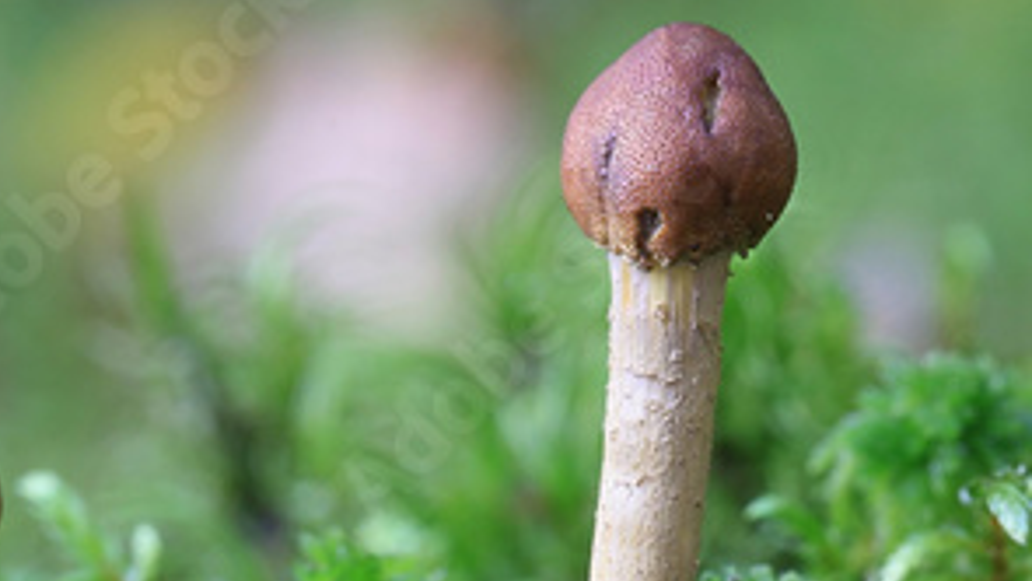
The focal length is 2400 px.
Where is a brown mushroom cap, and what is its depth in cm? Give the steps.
Pixel: (676, 152)
Opposite edges: (624, 257), (732, 40)
Size in pixels = sqrt((732 - 624)**2 + (257 - 40)**2) = 242 px
Actual size ~ 1.1 cm
Distance = focal length * actual size / size in pixels = 2400 * 1.1 / 242 = 10.9 cm
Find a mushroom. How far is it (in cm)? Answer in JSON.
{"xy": [669, 278], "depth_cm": 10.9}
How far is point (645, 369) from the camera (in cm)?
11.0
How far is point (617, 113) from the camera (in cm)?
10.7
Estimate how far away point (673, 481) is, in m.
0.112
